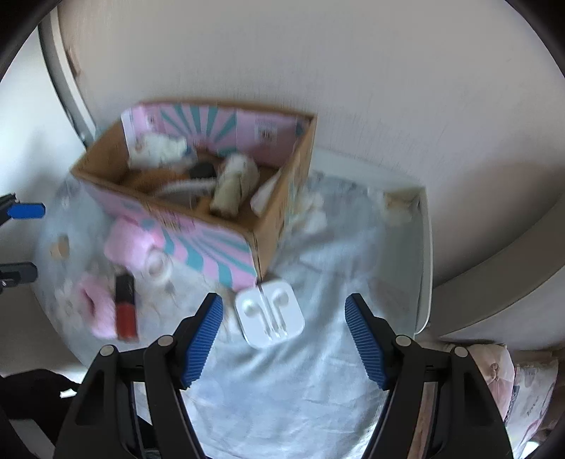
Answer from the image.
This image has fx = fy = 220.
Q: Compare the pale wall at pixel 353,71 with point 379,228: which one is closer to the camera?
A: the pale wall at pixel 353,71
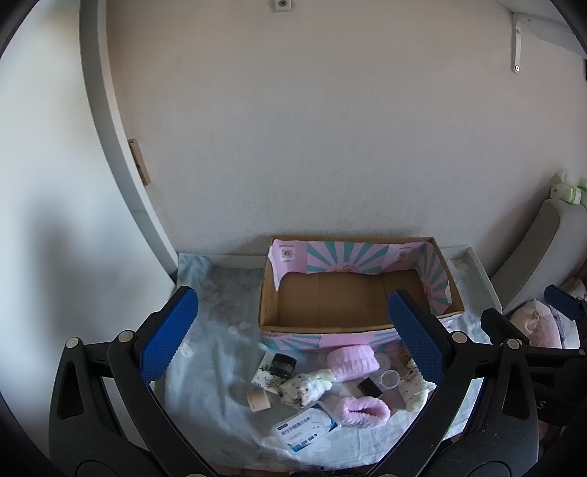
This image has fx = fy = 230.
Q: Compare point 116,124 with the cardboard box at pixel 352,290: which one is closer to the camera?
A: point 116,124
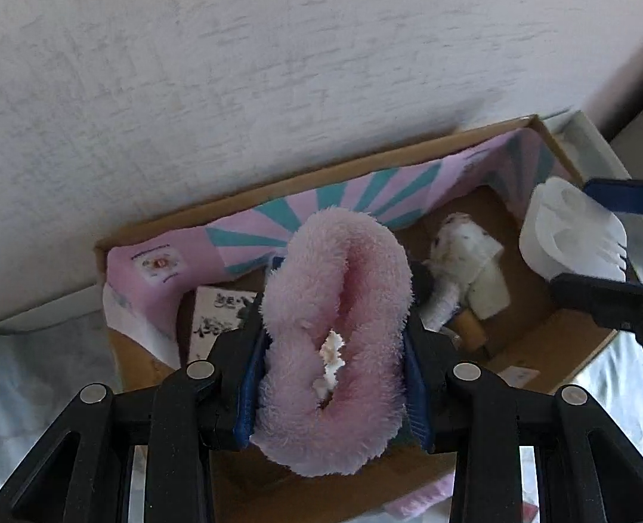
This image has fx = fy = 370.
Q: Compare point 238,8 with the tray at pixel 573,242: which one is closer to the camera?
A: point 238,8
